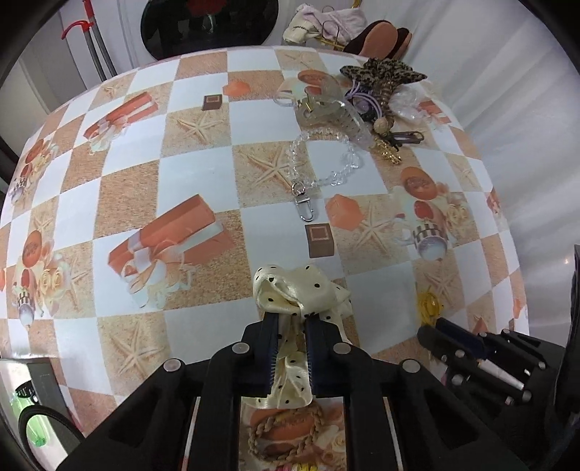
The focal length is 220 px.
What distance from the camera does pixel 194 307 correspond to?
140 millimetres

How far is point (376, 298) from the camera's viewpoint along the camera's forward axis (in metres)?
0.16

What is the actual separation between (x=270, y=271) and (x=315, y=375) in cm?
6.0

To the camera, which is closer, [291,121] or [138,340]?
[138,340]

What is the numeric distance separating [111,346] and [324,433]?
177 mm

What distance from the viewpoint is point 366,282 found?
0.17m

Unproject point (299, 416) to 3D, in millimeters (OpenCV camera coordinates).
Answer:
(5, 123, 129)

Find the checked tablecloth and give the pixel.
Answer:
(126, 188)

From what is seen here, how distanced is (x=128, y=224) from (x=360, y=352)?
0.597 ft

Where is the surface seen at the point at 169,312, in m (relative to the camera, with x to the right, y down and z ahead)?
(-0.086, 0.045, 0.135)

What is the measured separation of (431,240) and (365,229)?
0.08 m

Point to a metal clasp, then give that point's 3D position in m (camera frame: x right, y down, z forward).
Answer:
[304,199], at (0.009, -0.038, 0.175)

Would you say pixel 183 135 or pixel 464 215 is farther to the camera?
pixel 464 215

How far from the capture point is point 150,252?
14.3cm

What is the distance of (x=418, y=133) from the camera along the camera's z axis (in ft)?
0.74

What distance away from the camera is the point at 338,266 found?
6.52 inches

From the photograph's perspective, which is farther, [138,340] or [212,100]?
[212,100]

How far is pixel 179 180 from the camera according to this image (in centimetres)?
16.2

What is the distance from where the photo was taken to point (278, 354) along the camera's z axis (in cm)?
10.6
